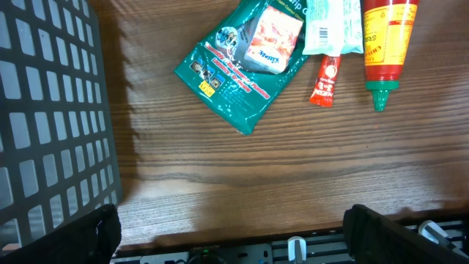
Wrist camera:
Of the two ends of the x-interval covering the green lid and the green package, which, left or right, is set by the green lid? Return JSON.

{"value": "right"}

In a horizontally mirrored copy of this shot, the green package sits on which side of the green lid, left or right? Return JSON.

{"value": "right"}

